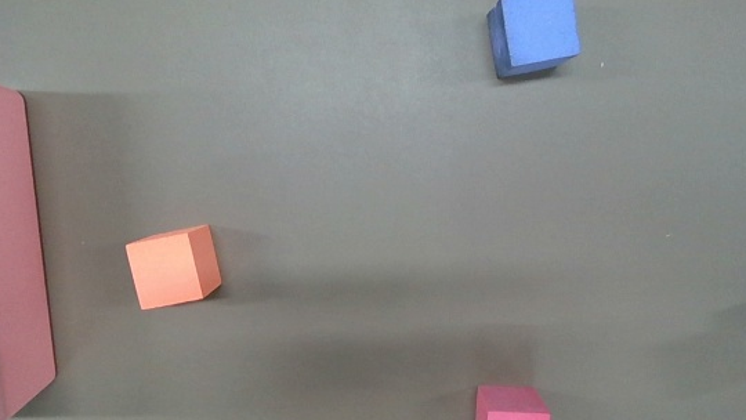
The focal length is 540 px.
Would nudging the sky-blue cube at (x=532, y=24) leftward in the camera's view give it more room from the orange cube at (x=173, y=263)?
no
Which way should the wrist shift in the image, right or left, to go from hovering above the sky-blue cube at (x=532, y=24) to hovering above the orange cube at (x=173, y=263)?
left
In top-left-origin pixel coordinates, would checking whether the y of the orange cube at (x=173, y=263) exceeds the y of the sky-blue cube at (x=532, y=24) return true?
yes
